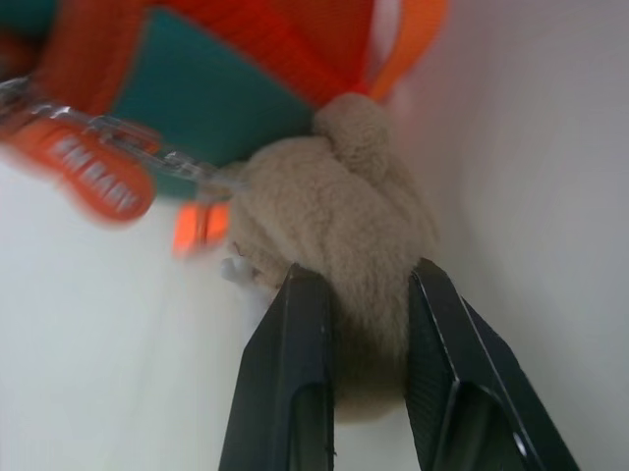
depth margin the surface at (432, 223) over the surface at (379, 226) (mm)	21
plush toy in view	Yes
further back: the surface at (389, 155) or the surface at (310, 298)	surface at (389, 155)
